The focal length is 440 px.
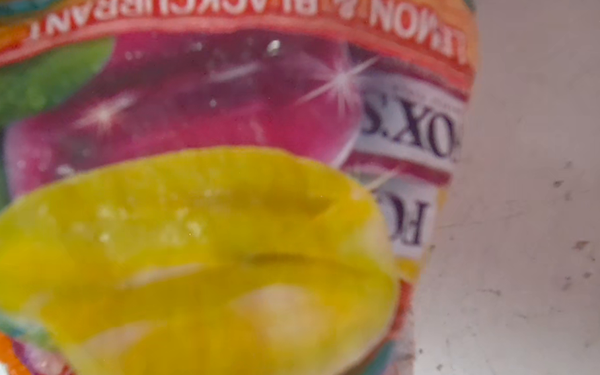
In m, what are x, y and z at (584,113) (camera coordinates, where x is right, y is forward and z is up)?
(0.093, 0.167, 0.023)

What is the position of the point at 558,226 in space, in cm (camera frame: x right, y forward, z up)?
(8.6, 16.7, -1.3)

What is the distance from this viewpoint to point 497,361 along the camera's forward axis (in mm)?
167

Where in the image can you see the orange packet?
(201, 210)

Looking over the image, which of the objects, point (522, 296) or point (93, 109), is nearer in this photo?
point (93, 109)

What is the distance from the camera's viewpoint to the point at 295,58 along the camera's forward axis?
0.062 metres

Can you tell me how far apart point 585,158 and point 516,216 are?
0.028 meters

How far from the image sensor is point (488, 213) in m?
0.167

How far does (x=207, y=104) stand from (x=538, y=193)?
0.472 ft

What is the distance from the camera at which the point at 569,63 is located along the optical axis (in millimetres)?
167

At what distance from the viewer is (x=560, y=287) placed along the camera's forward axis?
6.58 inches

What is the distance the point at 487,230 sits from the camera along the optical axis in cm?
16.7

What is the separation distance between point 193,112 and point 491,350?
149mm

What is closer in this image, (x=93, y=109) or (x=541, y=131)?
(x=93, y=109)

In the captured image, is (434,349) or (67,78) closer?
(67,78)

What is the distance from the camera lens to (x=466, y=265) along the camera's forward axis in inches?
6.59

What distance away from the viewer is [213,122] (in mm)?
57
